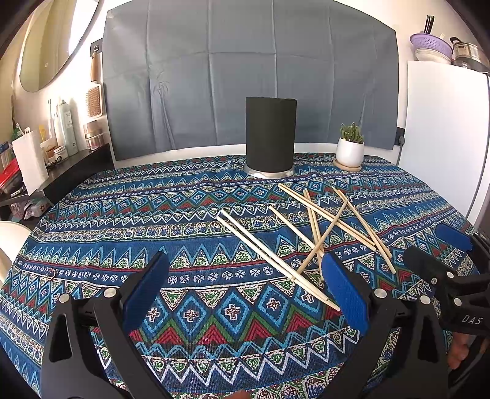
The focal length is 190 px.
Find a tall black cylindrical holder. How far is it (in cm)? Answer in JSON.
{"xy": [271, 118], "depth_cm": 33.0}
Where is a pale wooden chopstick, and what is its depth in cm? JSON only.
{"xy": [256, 245], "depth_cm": 21.9}
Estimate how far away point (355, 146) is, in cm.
39.9
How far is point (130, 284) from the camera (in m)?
0.069
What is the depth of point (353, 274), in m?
0.079
